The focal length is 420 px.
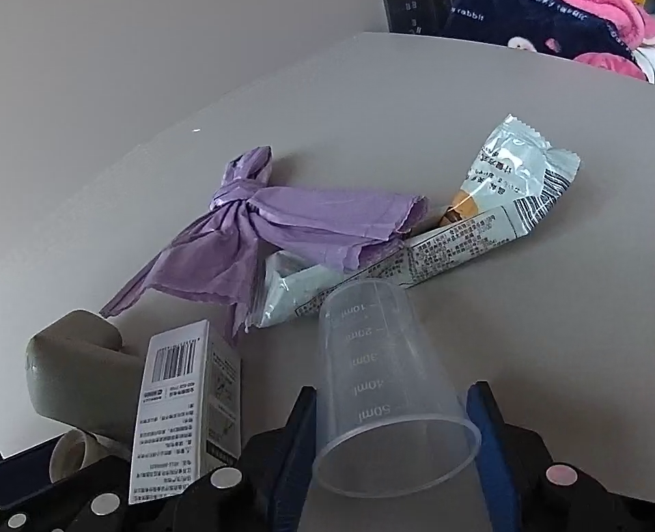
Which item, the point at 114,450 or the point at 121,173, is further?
the point at 121,173

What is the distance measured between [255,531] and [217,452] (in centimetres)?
5.3

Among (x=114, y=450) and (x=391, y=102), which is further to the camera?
(x=391, y=102)

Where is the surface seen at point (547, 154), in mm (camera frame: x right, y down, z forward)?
(78, -42, 133)

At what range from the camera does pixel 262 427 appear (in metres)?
0.14

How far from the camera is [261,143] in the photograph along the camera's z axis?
0.968 ft

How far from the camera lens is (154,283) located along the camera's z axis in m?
0.14

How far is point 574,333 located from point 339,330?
0.267 ft

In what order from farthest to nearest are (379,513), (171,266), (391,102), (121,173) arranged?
(121,173), (391,102), (171,266), (379,513)

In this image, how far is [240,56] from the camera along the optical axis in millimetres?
411

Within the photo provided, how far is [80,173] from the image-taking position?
1.181ft

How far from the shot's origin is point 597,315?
126 mm

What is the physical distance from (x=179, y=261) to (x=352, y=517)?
111 mm

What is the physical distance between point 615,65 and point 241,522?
492mm

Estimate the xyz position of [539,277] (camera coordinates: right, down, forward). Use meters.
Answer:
(0.081, 0.004, 0.146)

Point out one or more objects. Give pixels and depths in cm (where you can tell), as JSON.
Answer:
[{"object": "knotted purple bag", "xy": [291, 223], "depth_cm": 16.9}, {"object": "pale snack wrapper", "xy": [503, 182], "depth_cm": 14.5}, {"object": "clear measuring cup", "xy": [387, 381]}]

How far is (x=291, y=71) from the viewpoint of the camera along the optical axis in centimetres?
41.5

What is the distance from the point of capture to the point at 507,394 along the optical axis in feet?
0.39
